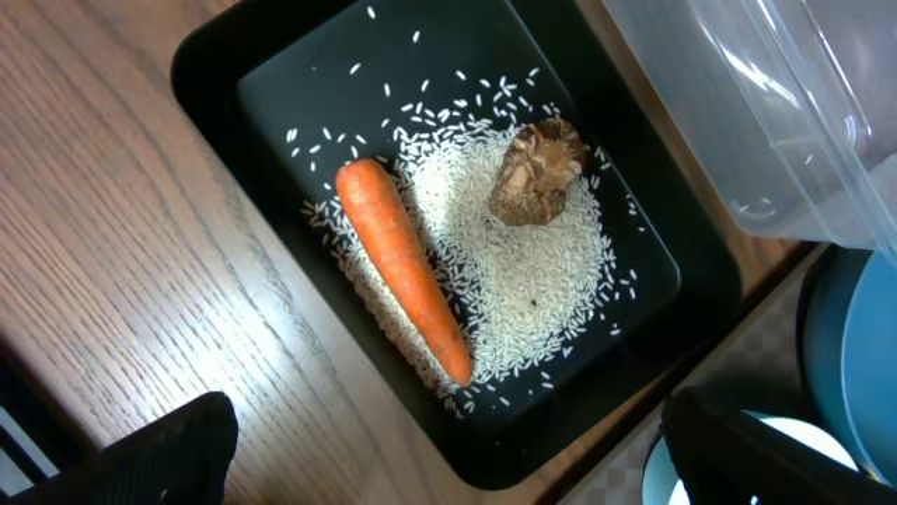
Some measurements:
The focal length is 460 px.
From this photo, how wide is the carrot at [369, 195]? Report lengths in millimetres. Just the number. 23
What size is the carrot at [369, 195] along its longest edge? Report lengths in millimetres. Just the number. 134
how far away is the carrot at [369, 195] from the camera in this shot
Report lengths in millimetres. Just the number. 225
